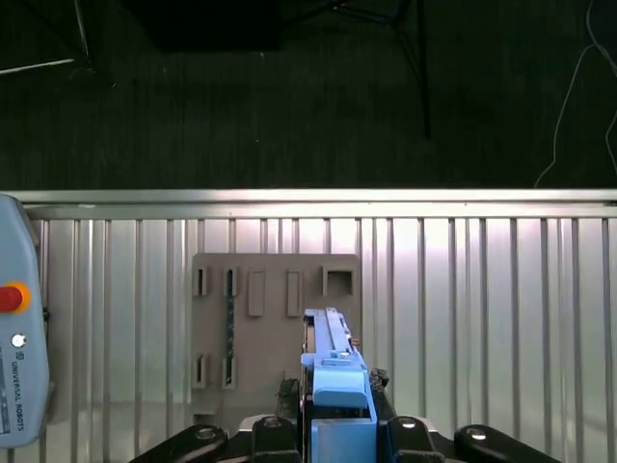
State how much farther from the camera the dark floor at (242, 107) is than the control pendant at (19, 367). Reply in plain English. The difference in camera distance, the dark floor at (242, 107) minus the control pendant at (19, 367), is 86.4 centimeters.
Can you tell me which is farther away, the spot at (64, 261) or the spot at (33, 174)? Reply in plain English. In terms of distance to the camera, between the spot at (64, 261) and the spot at (33, 174) the larger belongs to the spot at (33, 174).
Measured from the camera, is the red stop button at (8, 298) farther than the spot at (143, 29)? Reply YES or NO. NO
